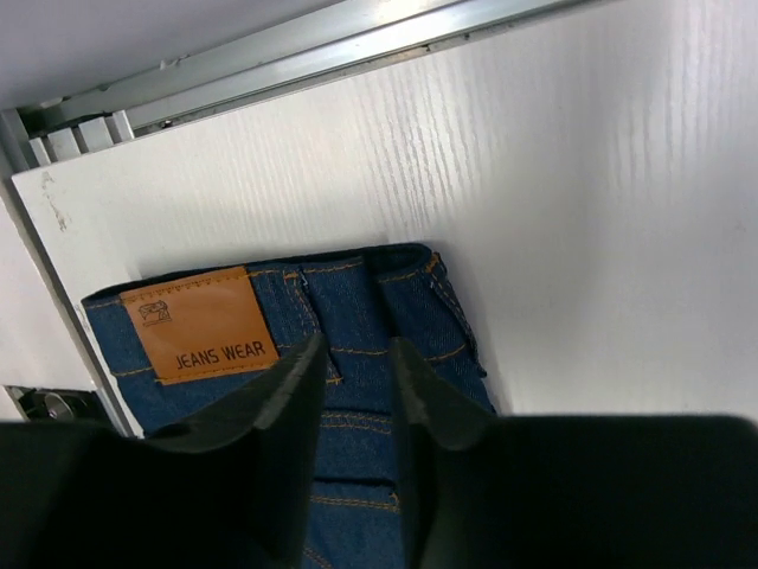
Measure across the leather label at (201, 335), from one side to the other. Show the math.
Physical span ~ 5.2 cm
Edge pixels: (188, 276), (211, 377)
Span in pixels = sqrt((211 - 188)**2 + (377 - 276)**2) = 104 px
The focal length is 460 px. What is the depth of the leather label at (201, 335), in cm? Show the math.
Distance = focal length * physical span / span in pixels = 460 * 5.2 / 104 = 23.0 cm
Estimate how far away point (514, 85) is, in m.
0.158
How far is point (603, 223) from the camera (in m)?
0.164
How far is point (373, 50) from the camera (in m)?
0.173
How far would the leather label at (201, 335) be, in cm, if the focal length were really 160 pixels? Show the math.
Distance = focal length * physical span / span in pixels = 160 * 5.2 / 104 = 8.0 cm
